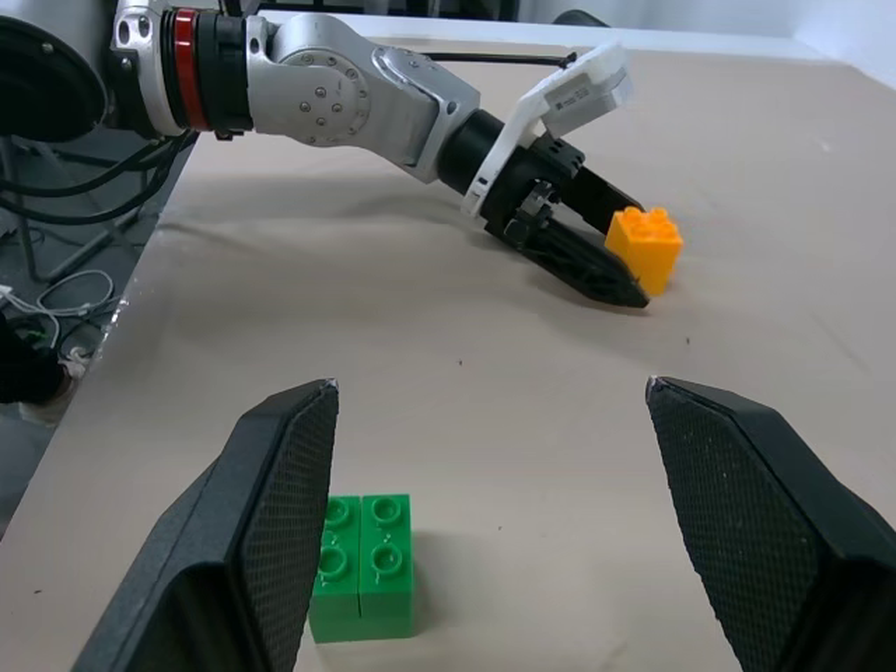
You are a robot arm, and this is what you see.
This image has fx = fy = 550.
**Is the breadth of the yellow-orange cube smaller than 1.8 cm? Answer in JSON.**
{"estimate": false}

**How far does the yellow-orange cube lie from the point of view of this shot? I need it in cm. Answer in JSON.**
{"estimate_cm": 29.9}

